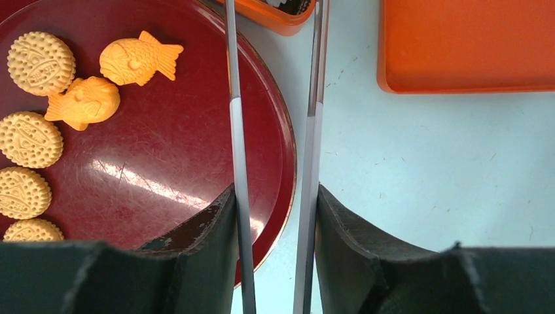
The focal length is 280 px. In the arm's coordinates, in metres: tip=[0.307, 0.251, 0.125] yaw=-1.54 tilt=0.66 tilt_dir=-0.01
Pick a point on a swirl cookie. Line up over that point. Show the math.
Swirl cookie: pixel (25, 194)
Going straight down, the gripper lands at: (273, 147)
Error right in the picture ~ -0.215 m
Error up in the picture ~ -0.038 m
Picture right, in the arm's axes = (cos(yaw), sin(yaw)) = (cos(-1.54), sin(-1.54)) = (0.031, -1.000)
Picture up, in the arm's axes = (-sin(yaw), cos(yaw)) = (1.000, 0.031)
Move = error right * picture right + error up * picture up = -0.215 * (0.031, -1.000) + (-0.038) * (1.000, 0.031) = (-0.045, 0.214) m
Goal = tip + move = (0.307, 0.251) + (-0.045, 0.214) = (0.262, 0.465) m
Distance to move = sqrt((-0.045)**2 + 0.214**2) = 0.219 m
Lined up already (within 0.02 m)? 0.219 >= 0.02, so no
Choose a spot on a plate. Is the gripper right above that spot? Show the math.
Plate: pixel (143, 169)
Going straight down, the gripper lands at: (273, 147)
Error right in the picture ~ -0.117 m
Error up in the picture ~ -0.020 m
Picture right, in the arm's axes = (cos(yaw), sin(yaw)) = (cos(-1.54), sin(-1.54)) = (0.031, -1.000)
Picture up, in the arm's axes = (-sin(yaw), cos(yaw)) = (1.000, 0.031)
Move = error right * picture right + error up * picture up = -0.117 * (0.031, -1.000) + (-0.020) * (1.000, 0.031) = (-0.024, 0.116) m
Goal = tip + move = (0.307, 0.251) + (-0.024, 0.116) = (0.283, 0.367) m
Distance to move = sqrt((-0.024)**2 + 0.116**2) = 0.118 m
Lined up (within 0.02 m)? 0.118 >= 0.02, so no
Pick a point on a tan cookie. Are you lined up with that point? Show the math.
Tan cookie: pixel (41, 60)
Going straight down, the gripper lands at: (273, 147)
Error right in the picture ~ -0.178 m
Error up in the picture ~ 0.072 m
Picture right, in the arm's axes = (cos(yaw), sin(yaw)) = (cos(-1.54), sin(-1.54)) = (0.031, -1.000)
Picture up, in the arm's axes = (-sin(yaw), cos(yaw)) = (1.000, 0.031)
Move = error right * picture right + error up * picture up = -0.178 * (0.031, -1.000) + 0.072 * (1.000, 0.031) = (0.066, 0.180) m
Goal = tip + move = (0.307, 0.251) + (0.066, 0.180) = (0.373, 0.431) m
Distance to move = sqrt(0.066**2 + 0.180**2) = 0.192 m
Lined up (within 0.02 m)? 0.192 >= 0.02, so no
